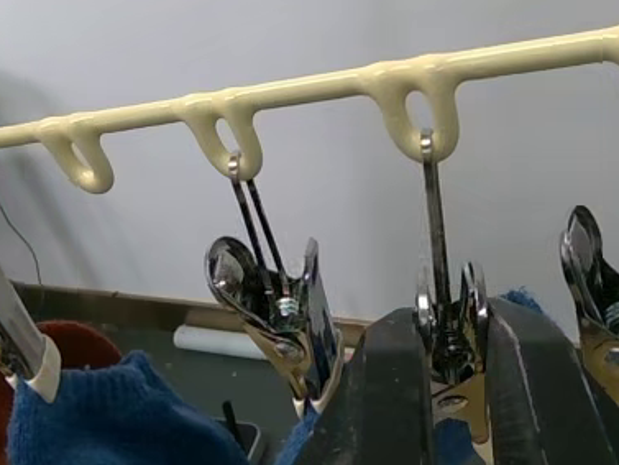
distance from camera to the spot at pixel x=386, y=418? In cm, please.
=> I'd estimate 6.9 centimetres.
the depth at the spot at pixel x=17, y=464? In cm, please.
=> About 23.0 centimetres from the camera.
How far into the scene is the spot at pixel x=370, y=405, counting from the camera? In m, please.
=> About 0.072 metres from the camera.
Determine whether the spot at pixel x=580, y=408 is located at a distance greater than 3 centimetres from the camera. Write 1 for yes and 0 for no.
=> 1
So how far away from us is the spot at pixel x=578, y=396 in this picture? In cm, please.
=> Estimated at 6.9 centimetres.
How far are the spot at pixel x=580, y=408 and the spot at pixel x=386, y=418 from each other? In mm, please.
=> Around 22 millimetres.
